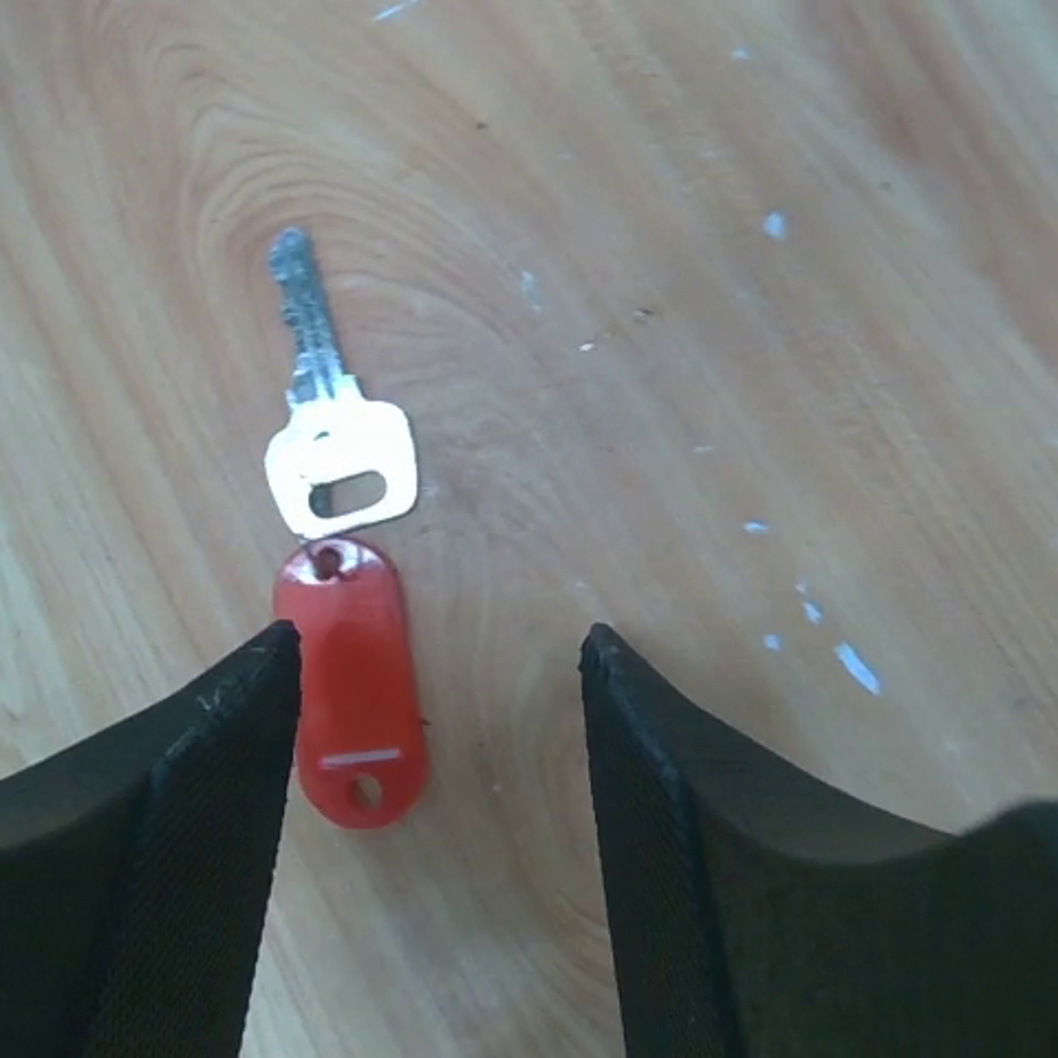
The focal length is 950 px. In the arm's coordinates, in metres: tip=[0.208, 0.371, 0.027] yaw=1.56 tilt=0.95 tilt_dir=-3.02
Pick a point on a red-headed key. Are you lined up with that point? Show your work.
Red-headed key: pixel (338, 600)
Going straight down, the gripper lands at: (449, 645)
Error right in the picture ≈ -0.019 m
Error up in the picture ≈ 0.007 m
Picture right, in the arm's axes = (cos(yaw), sin(yaw)) = (cos(1.56), sin(1.56)) = (0.011, 1.000)
Picture up, in the arm's axes = (-sin(yaw), cos(yaw)) = (-1.000, 0.011)
Move = error right × picture right + error up × picture up = -0.019 × (0.011, 1.000) + 0.007 × (-1.000, 0.011) = (-0.007, -0.019) m
Goal = tip + move = (0.208, 0.371) + (-0.007, -0.019) = (0.201, 0.352) m
Distance to move = √((-0.007)² + (-0.019)²) = 0.02025 m
Lined up (within 0.02 m)? 0.02025 ≥ 0.02, so no
